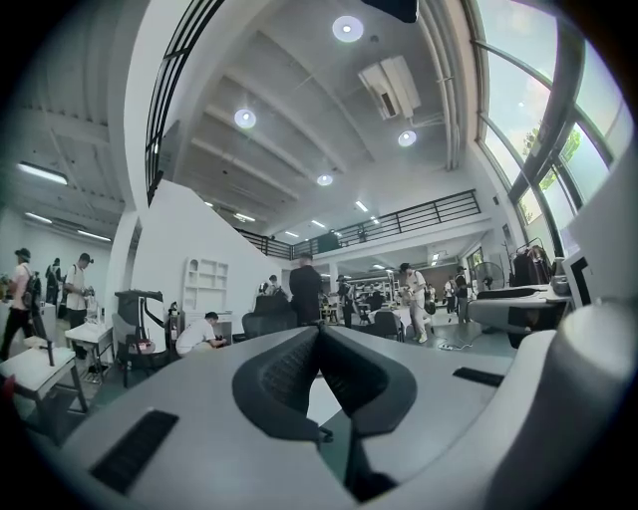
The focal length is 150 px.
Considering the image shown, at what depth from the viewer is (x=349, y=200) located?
7.257m

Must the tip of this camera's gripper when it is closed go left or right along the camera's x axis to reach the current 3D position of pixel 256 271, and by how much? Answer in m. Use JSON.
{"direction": "left", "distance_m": 1.960}

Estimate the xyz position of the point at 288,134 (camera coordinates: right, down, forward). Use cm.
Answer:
(-109.1, -449.7, 497.2)

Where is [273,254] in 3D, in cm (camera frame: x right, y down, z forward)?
(-223.6, 19.0, 766.5)

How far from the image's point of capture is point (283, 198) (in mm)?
8332

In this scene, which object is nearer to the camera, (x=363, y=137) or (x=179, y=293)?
(x=179, y=293)

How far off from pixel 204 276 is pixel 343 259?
501.3 centimetres

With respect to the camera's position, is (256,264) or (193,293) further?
(256,264)

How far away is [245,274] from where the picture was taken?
4327 mm

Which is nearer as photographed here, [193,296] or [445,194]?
[193,296]

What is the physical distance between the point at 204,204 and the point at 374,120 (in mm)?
6070

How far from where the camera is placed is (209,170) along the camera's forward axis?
5.703m

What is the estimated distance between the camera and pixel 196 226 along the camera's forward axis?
11.192 feet

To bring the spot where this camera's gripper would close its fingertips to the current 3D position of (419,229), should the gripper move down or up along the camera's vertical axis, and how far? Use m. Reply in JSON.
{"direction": "up", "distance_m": 0.790}

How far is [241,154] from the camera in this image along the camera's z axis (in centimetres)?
549.2

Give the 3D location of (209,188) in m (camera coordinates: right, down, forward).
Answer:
(-5.619, -3.272, 6.667)

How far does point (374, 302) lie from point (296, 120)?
6860 mm

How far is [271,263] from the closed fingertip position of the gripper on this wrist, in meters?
5.468

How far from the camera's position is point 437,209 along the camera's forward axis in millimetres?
4405

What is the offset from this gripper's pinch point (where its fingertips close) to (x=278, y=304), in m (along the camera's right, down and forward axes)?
(-0.378, 0.467, 1.288)

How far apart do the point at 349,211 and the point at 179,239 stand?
8.290m

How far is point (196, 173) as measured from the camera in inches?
221.42

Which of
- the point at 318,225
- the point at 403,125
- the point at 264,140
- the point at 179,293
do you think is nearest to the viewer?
the point at 179,293

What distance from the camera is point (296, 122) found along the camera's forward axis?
14.015 feet

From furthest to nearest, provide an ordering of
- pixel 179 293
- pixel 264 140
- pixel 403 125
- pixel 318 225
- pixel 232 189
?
pixel 318 225 > pixel 232 189 > pixel 264 140 > pixel 403 125 > pixel 179 293

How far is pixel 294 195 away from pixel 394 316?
25.083 feet

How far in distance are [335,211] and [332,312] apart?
19.093 ft
